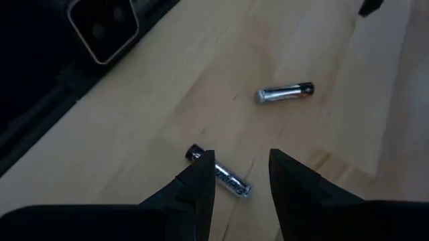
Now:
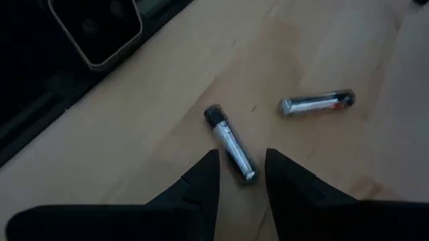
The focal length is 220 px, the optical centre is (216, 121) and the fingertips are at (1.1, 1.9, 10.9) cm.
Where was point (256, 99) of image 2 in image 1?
[237, 88]
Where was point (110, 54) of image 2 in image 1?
[114, 52]
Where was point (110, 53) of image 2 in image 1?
[113, 51]
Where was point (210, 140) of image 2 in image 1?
[200, 125]
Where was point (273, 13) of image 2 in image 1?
[252, 11]
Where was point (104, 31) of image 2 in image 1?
[109, 33]
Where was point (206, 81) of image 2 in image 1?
[195, 74]
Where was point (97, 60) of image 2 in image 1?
[103, 58]
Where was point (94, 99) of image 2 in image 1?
[98, 94]
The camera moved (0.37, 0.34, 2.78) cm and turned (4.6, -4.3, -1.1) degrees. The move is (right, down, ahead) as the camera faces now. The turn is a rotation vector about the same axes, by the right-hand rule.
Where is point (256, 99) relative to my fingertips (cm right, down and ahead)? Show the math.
Match in image 1: (237, 88)
Lens distortion: small
Without the rotation = (237, 88) rotated by (-4.6, 4.3, 1.1) degrees = (254, 106)
Disparity in y = 106 - 99 = 7 px, too small to triangulate
Estimated depth ≈ 12.9 cm
Right of the camera = (x - centre x) × depth / focal length = (256 - 216) × 12.9 / 220 = 2.3 cm
Down from the camera = (y - centre y) × depth / focal length = (99 - 121) × 12.9 / 220 = -1.3 cm
From the fingertips = (right, down, depth) - fingertips = (2.3, -1.3, 12.9) - (1.1, 1.9, 10.9) = (1.2, -3.2, 2.0) cm
Would closing now pinch that exact spot? no
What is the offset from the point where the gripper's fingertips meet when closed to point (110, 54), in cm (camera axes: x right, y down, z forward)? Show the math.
Match in image 1: (114, 52)
Lens distortion: small
Without the rotation = (114, 52) rotated by (-4.6, 4.3, 1.1) degrees = (136, 71)
Disparity in x = 136 - 110 = 26 px
Pixels from centre = 136 - 216 = -80 px
Depth = (focal length × move right - pixels from centre × move ahead) / disparity = (220 × 0.37 - (-80) × 2.78) / 26 = (81.4 - (-222.4)) / 26 = 303.8 / 26 = 11.7 cm
Right of the camera = (x - centre x) × depth / focal length = (110 - 216) × 11.7 / 220 = -5.6 cm
Down from the camera = (y - centre y) × depth / focal length = (54 - 121) × 11.7 / 220 = -3.6 cm
From the fingertips = (right, down, depth) - fingertips = (-5.6, -3.6, 11.7) - (1.1, 1.9, 10.9) = (-6.7, -5.5, 0.8) cm
Would closing now pinch that exact spot? no
